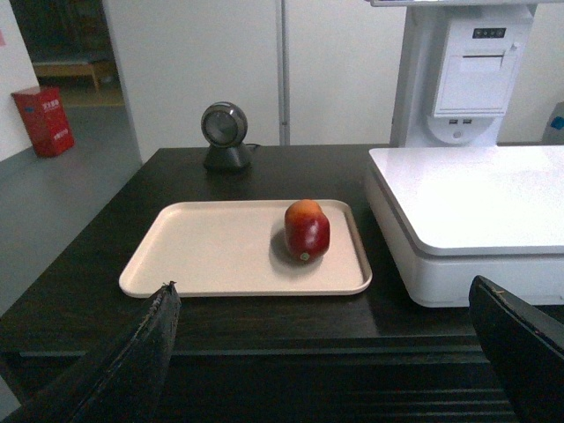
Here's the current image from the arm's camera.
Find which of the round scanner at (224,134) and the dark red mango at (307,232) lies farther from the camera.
That's the round scanner.
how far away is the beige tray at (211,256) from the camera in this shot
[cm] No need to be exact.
Somewhere near 47 cm.
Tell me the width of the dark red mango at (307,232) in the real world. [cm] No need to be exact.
That'd be about 6 cm.
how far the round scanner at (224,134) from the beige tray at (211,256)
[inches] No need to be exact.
Roughly 13 in in a straight line.
